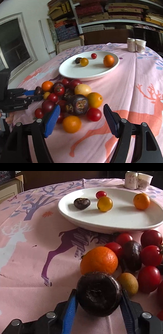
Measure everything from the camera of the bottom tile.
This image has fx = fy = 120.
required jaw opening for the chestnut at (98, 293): 0.042 m
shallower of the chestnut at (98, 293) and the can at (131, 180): the chestnut
